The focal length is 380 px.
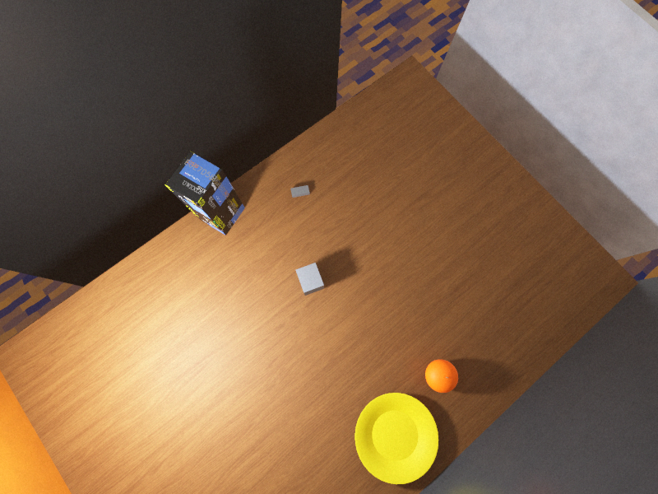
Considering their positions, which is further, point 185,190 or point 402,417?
point 402,417

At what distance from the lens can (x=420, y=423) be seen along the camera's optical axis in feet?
2.489

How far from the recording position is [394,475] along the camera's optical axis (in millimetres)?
730

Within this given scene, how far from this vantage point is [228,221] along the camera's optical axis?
32.38 inches

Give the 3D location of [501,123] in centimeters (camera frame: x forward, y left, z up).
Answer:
(115.1, -52.5, 37.5)

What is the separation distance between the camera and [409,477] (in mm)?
727

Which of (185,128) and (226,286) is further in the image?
(185,128)

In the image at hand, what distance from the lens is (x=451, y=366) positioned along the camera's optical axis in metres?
0.746

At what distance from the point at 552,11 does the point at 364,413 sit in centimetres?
94.3

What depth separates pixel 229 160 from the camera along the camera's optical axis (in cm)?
137.9

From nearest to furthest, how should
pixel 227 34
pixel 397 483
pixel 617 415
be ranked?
pixel 617 415 → pixel 397 483 → pixel 227 34

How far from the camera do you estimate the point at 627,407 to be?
21.15 inches

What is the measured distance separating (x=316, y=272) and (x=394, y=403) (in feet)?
1.006

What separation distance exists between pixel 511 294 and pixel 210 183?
0.668 meters

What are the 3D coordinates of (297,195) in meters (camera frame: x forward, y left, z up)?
(0.873, 0.073, 0.119)

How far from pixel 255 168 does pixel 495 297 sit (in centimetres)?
62.1

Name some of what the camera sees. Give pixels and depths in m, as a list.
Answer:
- plate [396,438]: 0.756 m
- box [206,193]: 0.669 m
- block [299,191]: 0.870 m

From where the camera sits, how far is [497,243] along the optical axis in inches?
33.87
